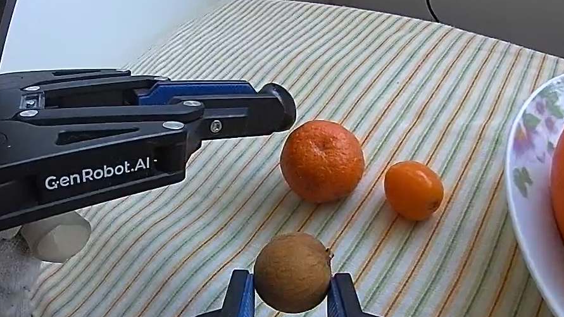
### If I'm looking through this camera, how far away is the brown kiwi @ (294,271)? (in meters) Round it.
0.11 meters.

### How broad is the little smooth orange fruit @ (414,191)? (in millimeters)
26 millimeters.

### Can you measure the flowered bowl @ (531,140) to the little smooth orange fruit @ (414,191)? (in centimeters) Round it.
6 centimeters.

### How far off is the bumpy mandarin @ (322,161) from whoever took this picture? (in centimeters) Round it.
17 centimeters.

